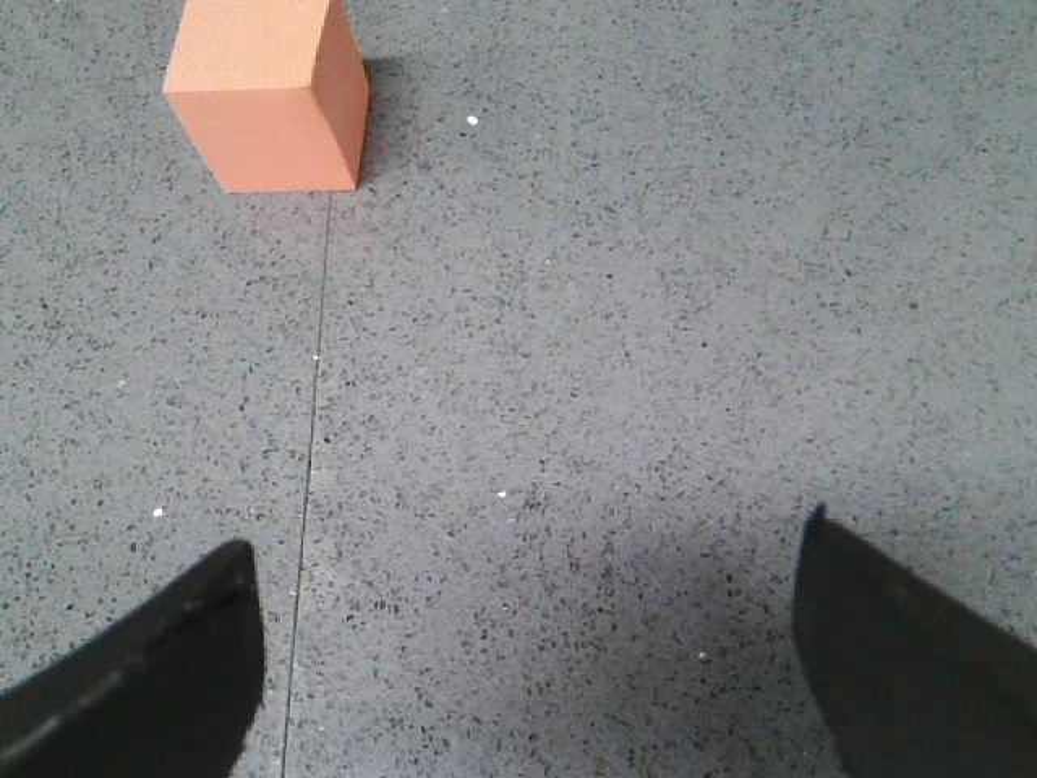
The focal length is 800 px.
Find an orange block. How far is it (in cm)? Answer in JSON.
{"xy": [268, 94], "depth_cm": 30.6}
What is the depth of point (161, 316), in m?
0.334
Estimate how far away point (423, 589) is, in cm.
28.0
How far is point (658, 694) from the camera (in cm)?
26.1
